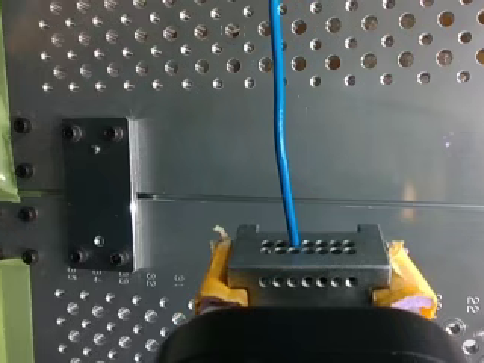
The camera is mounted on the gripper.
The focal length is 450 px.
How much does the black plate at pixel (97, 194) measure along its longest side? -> It's 99mm long.
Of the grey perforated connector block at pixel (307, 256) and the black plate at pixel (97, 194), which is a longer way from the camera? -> The black plate, it's more distant.
